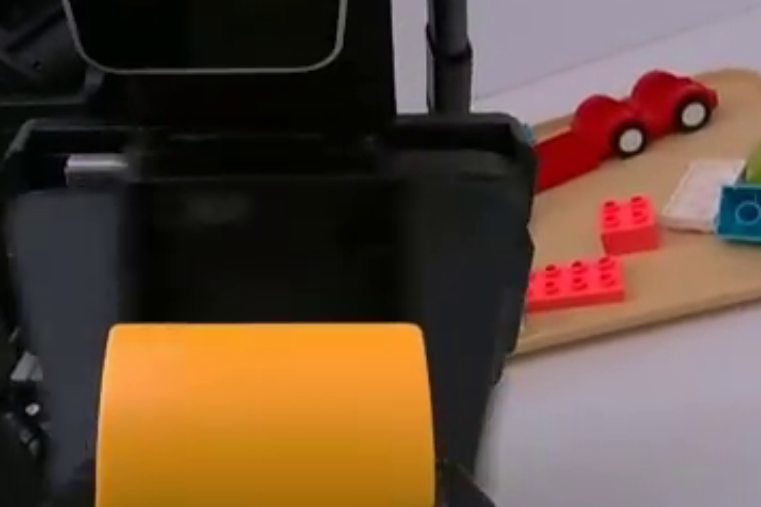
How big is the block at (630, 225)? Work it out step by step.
Physical size ≈ 3.1 cm
Opposite edges: (602, 230), (654, 221)
Apparent size = sqrt((654 - 602)^2 + (230 - 221)^2) = 53 px
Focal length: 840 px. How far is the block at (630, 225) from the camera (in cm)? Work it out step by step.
Depth = focal length * physical size / apparent size = 840 * 3.1 / 53 = 49.1 cm
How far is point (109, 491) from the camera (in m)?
0.080
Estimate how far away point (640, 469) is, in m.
0.389
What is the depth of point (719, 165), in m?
0.540
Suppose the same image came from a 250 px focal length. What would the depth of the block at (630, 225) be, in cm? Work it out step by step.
Depth = focal length * physical size / apparent size = 250 * 3.1 / 53 = 14.6 cm
